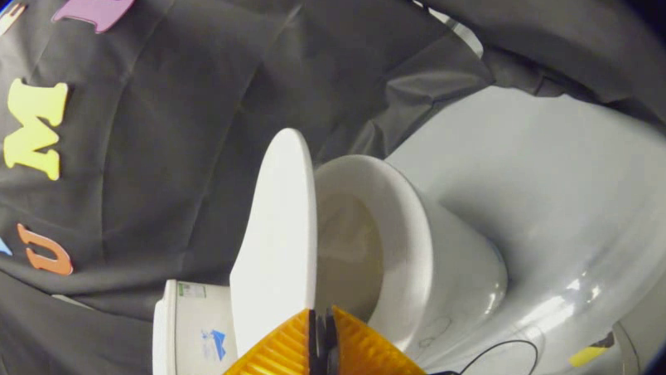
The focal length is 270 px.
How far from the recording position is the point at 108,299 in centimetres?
94.8

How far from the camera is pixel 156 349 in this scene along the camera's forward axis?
0.394 metres

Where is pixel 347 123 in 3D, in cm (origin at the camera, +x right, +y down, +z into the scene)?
(5.7, -28.1, 99.3)

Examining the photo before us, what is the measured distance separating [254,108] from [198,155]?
27.4 cm

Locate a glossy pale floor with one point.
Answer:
[570, 217]

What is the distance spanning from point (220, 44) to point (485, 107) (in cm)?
84.7

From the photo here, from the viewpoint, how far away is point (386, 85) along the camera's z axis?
916 mm

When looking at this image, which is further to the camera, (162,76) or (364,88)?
(364,88)

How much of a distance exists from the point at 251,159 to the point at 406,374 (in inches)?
37.57

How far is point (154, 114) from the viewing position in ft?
2.271

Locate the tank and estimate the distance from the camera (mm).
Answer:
[193, 333], 402 mm

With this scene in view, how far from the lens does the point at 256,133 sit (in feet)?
2.945

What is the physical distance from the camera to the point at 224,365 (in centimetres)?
36.6

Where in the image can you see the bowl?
(421, 259)

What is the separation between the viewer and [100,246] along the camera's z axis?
83.5 cm

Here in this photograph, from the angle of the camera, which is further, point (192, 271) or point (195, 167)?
point (192, 271)

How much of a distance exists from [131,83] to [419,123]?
3.342ft

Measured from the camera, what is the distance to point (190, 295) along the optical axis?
49.2 cm

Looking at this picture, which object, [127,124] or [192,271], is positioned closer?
[127,124]

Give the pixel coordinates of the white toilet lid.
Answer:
(278, 234)

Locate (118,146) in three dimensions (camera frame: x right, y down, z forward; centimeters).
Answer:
(-72.9, -17.9, 68.1)
